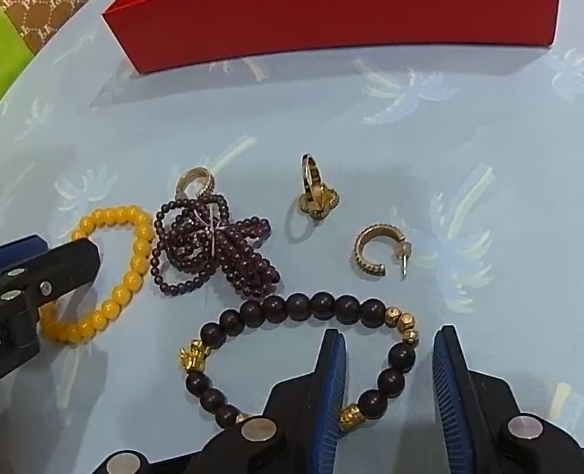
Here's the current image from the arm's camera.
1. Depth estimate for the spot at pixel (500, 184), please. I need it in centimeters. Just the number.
14.6
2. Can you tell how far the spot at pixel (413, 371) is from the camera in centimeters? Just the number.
12.3
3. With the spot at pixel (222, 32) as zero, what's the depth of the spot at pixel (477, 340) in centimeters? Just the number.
-9.7
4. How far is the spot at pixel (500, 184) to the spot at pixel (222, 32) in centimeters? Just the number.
16.1
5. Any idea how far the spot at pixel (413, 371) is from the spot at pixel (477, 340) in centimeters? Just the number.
2.1
